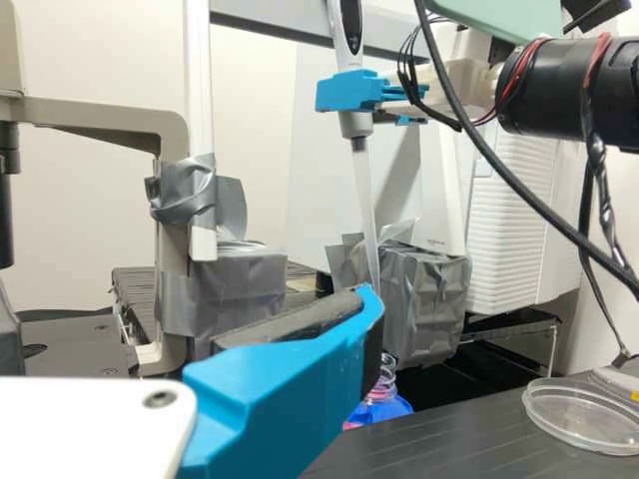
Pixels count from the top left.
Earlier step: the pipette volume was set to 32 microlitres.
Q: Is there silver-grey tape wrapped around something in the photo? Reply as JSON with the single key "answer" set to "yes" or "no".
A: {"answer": "yes"}
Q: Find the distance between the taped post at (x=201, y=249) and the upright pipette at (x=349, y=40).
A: 248mm
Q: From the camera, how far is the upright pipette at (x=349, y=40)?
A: 426mm
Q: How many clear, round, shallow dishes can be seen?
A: Just one
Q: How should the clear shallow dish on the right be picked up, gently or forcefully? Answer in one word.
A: Gently
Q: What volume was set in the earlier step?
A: 32 microlitres
